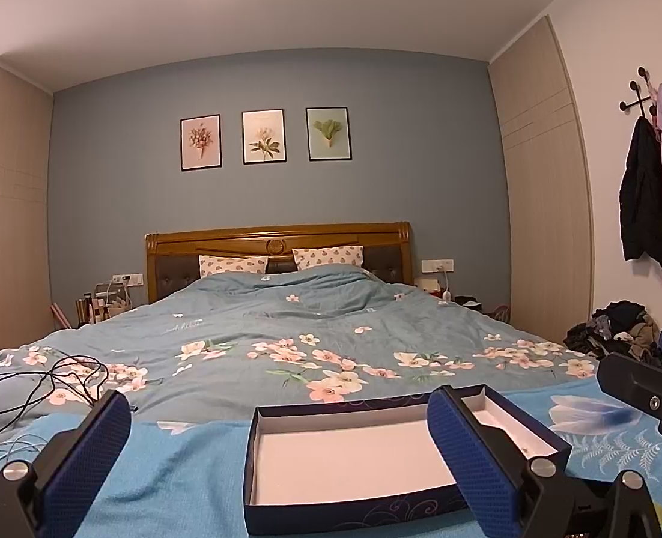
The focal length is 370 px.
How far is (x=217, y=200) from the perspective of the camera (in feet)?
7.94

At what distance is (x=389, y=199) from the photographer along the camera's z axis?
2.53 m

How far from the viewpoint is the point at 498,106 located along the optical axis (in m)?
2.53

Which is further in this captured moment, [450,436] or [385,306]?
[385,306]

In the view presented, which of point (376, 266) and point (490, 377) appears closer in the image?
point (490, 377)

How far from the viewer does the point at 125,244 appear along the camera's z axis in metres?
2.37

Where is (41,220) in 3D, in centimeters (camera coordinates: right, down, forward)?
(-221.7, -41.9, 220.7)

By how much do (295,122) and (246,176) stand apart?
51.7 centimetres

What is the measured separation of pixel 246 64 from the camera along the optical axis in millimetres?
2389

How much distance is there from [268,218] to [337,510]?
91.57 inches

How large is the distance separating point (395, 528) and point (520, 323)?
8.779 ft

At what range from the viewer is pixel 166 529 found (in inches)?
8.38

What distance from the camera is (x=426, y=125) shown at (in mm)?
2525

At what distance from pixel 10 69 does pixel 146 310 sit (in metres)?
2.19

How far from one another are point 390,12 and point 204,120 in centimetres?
150.2

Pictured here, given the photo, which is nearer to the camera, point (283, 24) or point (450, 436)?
point (450, 436)

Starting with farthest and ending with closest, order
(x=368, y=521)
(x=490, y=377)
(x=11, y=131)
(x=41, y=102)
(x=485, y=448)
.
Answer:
(x=41, y=102) > (x=11, y=131) > (x=490, y=377) > (x=368, y=521) > (x=485, y=448)

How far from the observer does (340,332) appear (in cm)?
122.1

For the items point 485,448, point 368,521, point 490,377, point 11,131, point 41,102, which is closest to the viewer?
point 485,448

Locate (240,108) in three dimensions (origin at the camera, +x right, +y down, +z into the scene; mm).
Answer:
(-609, -1151, 2402)

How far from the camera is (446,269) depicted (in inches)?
101.93

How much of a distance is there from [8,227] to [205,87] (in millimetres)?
1752

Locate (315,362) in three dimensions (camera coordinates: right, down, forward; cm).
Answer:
(-3.2, 21.0, 81.4)
